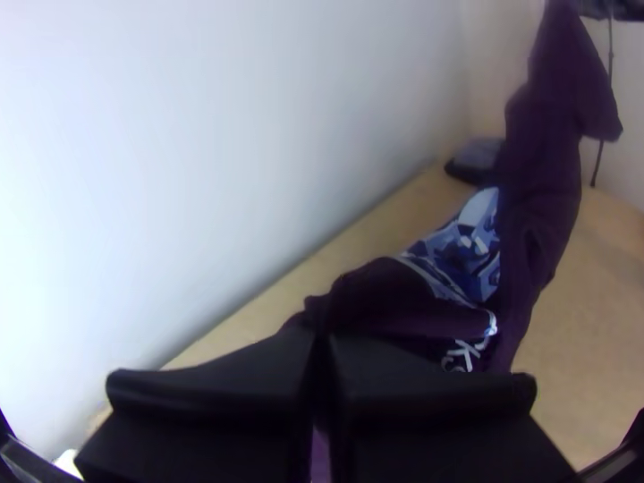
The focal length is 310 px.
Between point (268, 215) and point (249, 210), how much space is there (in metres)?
0.051

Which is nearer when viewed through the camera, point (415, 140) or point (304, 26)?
point (304, 26)

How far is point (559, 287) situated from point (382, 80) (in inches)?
24.50

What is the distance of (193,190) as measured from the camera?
0.526 meters

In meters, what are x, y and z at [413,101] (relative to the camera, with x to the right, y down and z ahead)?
(0.265, -0.405, 0.801)

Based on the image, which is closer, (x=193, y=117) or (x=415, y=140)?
(x=193, y=117)

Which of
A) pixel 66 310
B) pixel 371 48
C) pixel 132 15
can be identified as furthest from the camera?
pixel 371 48

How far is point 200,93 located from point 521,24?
127.2 centimetres

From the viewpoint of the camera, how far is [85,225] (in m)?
0.415

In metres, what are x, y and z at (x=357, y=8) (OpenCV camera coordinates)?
(0.083, -0.542, 0.564)

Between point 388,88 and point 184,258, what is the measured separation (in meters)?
0.641

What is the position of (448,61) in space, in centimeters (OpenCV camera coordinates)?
(42.1, -60.1, 83.8)

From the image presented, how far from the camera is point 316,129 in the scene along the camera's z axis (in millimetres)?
641

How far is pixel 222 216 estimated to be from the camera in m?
0.584

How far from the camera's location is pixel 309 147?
2.131ft

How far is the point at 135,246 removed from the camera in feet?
1.607

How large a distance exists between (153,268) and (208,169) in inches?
8.54

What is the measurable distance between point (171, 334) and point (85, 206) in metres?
0.333

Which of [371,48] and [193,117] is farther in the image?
[371,48]

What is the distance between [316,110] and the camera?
0.622 m

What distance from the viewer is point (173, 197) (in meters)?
0.506

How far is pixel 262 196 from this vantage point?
2.048 ft

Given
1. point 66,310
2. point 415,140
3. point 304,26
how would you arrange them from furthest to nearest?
1. point 415,140
2. point 304,26
3. point 66,310
